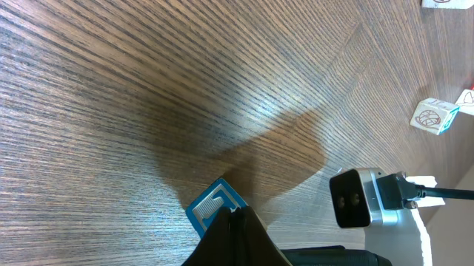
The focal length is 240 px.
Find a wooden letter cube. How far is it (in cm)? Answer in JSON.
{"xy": [435, 111], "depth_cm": 26.1}
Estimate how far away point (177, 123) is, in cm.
11.2
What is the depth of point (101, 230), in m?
0.115
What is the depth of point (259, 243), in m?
0.064
